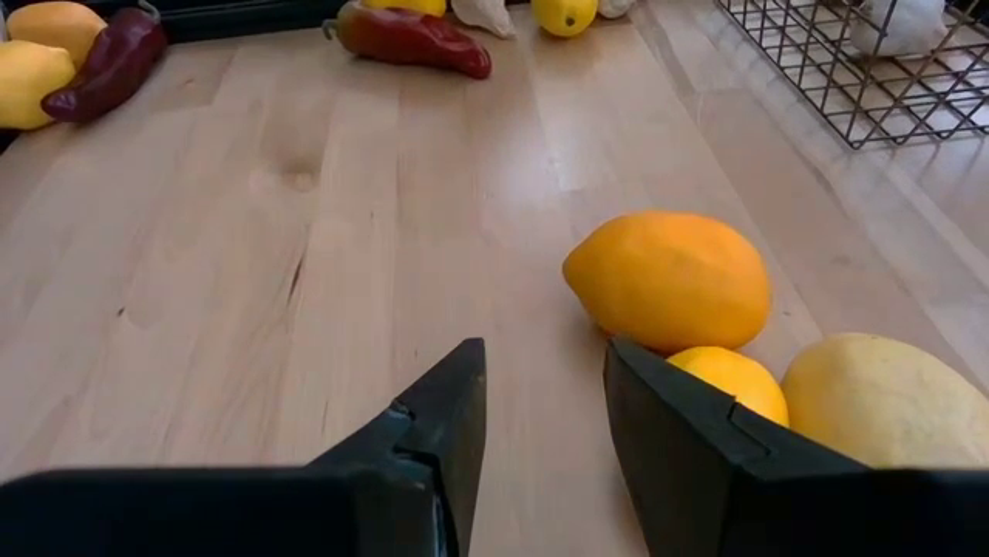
With sorted(objs, key=lambda o: o.x), would the orange fruit near (668, 279) appear after or before a detection at the image's centre column?
A. after B. before

A.

Suppose the image is mirrored top-to-bottom; is the whitish bulb then positioned higher in it than the orange fruit near (668, 279)?
A. yes B. no

B.

A robot computes the horizontal offset from the orange fruit near (668, 279) to the whitish bulb in image pixels, with x increasing rightward. Is that offset positive or negative?
A. negative B. positive

B.

At a constant speed, which of the orange fruit near (668, 279) or the whitish bulb would the camera reach later if heading straight for it?
A. the orange fruit B. the whitish bulb

B.

Suppose the picture were reflected as in a mirror. Where would the gripper sit relative to the whitish bulb, left or right?
A. right B. left

A.

A robot reported the whitish bulb as the less distant object compared with the orange fruit near (668, 279). Was that report accurate?
A. no B. yes

A.

